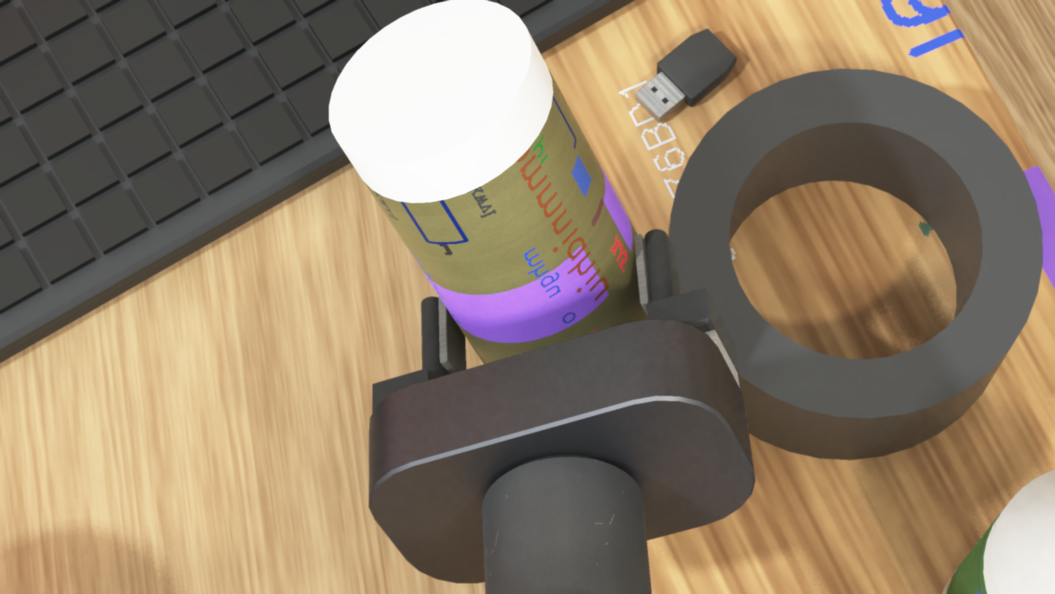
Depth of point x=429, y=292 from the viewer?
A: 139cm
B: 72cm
B
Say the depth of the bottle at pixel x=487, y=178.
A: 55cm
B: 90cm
A
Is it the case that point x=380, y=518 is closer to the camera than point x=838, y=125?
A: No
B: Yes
B
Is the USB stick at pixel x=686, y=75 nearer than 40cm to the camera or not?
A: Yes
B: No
B
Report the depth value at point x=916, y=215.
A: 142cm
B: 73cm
B
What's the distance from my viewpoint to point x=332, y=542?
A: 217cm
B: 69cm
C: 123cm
B
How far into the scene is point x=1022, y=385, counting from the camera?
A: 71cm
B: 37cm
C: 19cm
A
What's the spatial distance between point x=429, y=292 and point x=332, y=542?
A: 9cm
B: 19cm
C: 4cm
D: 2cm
A
